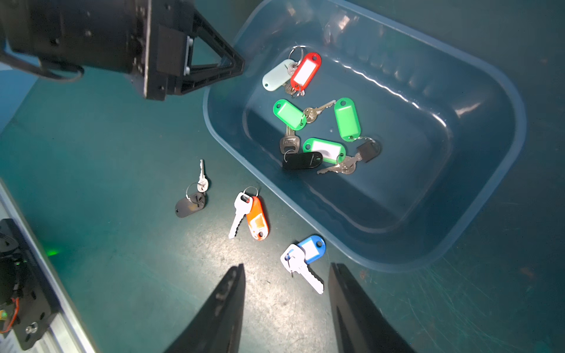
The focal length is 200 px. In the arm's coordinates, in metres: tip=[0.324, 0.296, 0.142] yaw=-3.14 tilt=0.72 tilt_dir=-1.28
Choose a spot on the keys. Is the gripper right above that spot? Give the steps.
Keys: pixel (311, 115)
Going straight down, the gripper lands at: (314, 248)
Error right in the picture ≈ 0.000 m
Error up in the picture ≈ 0.143 m
Picture right, in the arm's axes = (cos(yaw), sin(yaw)) = (cos(-3.14), sin(-3.14)) = (-1.000, -0.002)
Picture up, in the arm's axes = (-sin(yaw), cos(yaw)) = (0.002, -1.000)
Move = error right · picture right + error up · picture up = 0.000 · (-1.000, -0.002) + 0.143 · (0.002, -1.000) = (0.000, -0.143) m
Target = tip + move = (0.324, 0.296) + (0.000, -0.143) = (0.324, 0.153) m
Length of the move = √(0.000² + (-0.143)²) = 0.143 m
Lined up (within 0.02 m)? 0.143 ≥ 0.02, so no
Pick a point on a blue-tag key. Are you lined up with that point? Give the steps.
Blue-tag key: pixel (310, 248)
Going straight down, the gripper lands at: (314, 248)
Error right in the picture ≈ -0.004 m
Error up in the picture ≈ -0.001 m
Picture right, in the arm's axes = (cos(yaw), sin(yaw)) = (cos(-3.14), sin(-3.14)) = (-1.000, -0.002)
Picture up, in the arm's axes = (-sin(yaw), cos(yaw)) = (0.002, -1.000)
Move = error right · picture right + error up · picture up = -0.004 · (-1.000, -0.002) + (-0.001) · (0.002, -1.000) = (0.004, 0.001) m
Target = tip + move = (0.324, 0.296) + (0.004, 0.001) = (0.328, 0.297) m
Length of the move = √(0.004² + 0.001²) = 0.004 m
Lined up (within 0.02 m)? 0.004 < 0.02, so yes
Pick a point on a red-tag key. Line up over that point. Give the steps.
Red-tag key: pixel (256, 218)
Going straight down, the gripper lands at: (314, 248)
Error right in the picture ≈ -0.068 m
Error up in the picture ≈ 0.029 m
Picture right, in the arm's axes = (cos(yaw), sin(yaw)) = (cos(-3.14), sin(-3.14)) = (-1.000, -0.002)
Picture up, in the arm's axes = (-sin(yaw), cos(yaw)) = (0.002, -1.000)
Move = error right · picture right + error up · picture up = -0.068 · (-1.000, -0.002) + 0.029 · (0.002, -1.000) = (0.068, -0.029) m
Target = tip + move = (0.324, 0.296) + (0.068, -0.029) = (0.392, 0.267) m
Length of the move = √(0.068² + (-0.029)²) = 0.074 m
Lined up to begin with (within 0.02 m)? 0.074 ≥ 0.02, so no
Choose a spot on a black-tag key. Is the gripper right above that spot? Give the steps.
Black-tag key: pixel (190, 206)
Going straight down, the gripper lands at: (314, 248)
Error right in the picture ≈ -0.163 m
Error up in the picture ≈ 0.041 m
Picture right, in the arm's axes = (cos(yaw), sin(yaw)) = (cos(-3.14), sin(-3.14)) = (-1.000, -0.002)
Picture up, in the arm's axes = (-sin(yaw), cos(yaw)) = (0.002, -1.000)
Move = error right · picture right + error up · picture up = -0.163 · (-1.000, -0.002) + 0.041 · (0.002, -1.000) = (0.163, -0.041) m
Target = tip + move = (0.324, 0.296) + (0.163, -0.041) = (0.487, 0.255) m
Length of the move = √(0.163² + (-0.041)²) = 0.168 m
Lined up (within 0.02 m)? 0.168 ≥ 0.02, so no
